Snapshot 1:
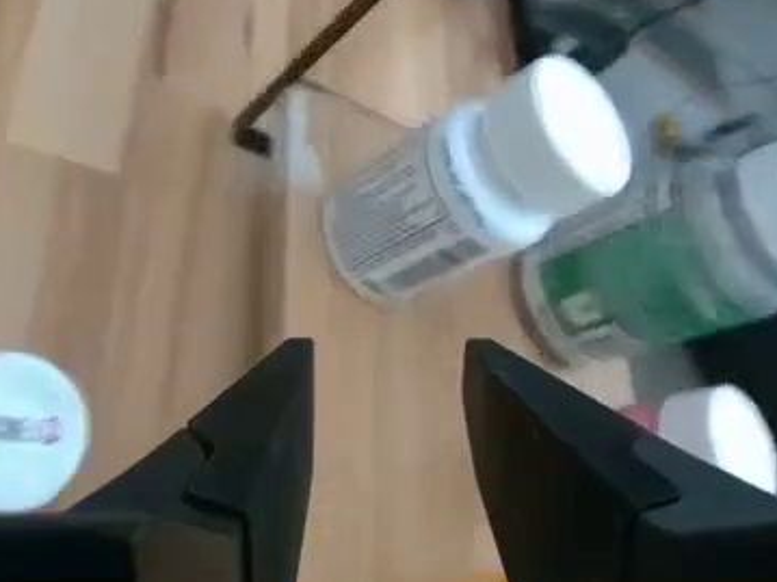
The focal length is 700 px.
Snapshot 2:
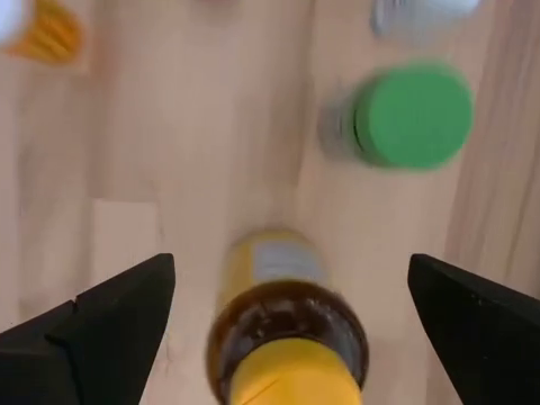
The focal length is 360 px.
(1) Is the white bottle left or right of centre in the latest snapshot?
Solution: right
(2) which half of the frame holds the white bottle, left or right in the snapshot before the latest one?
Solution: right
